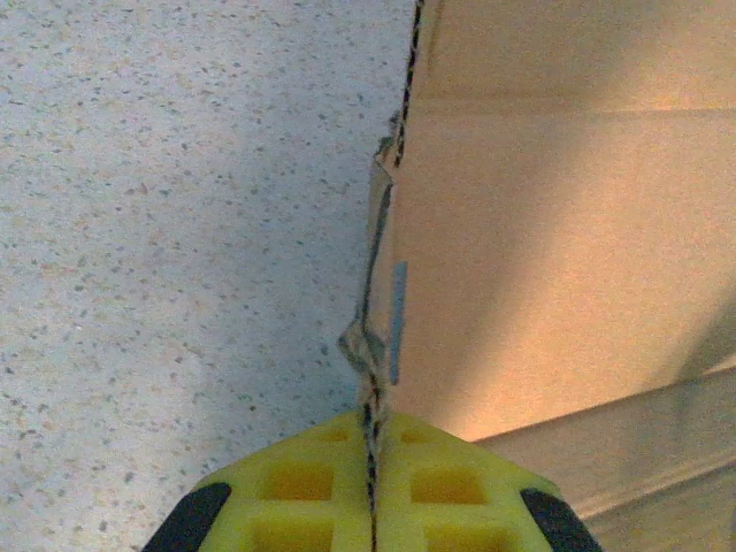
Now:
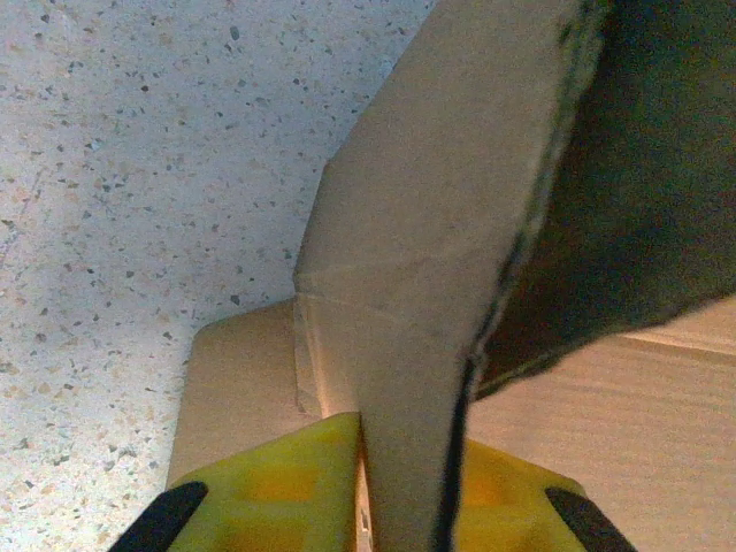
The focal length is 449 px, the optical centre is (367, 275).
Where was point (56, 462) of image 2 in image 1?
out of view
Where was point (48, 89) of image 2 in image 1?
[177, 419]
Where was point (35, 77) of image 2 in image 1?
[167, 411]
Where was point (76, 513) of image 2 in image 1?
out of view
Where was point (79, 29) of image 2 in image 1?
[204, 364]
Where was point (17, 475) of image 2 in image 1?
out of view
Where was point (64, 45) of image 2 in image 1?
[192, 380]
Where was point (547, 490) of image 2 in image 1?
on the gripper
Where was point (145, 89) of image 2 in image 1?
[252, 408]
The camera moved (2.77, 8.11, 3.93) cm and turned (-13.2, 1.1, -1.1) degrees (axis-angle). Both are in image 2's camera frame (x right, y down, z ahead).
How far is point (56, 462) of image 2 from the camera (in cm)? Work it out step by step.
Same point in image 1: out of view, so can't triangulate
Estimated depth ~ 15.6 cm
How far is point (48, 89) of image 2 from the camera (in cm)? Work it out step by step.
Same point in image 1: (177, 419)
Lens distortion: small
Corrected for the turn = (177, 419) rotated by (13.2, -1.1, 1.1) degrees = (174, 308)
Disparity in y = 308 - 89 = 219 px
Pixels from centre = 308 - 275 = 33 px
Depth = (focal length * move down - pixels from centre * move ahead) / disparity = (449 * 8.11 - 33 * 3.93) / 219 = (3641.39 - 129.69) / 219 = 3511.7 / 219 = 16.0 cm
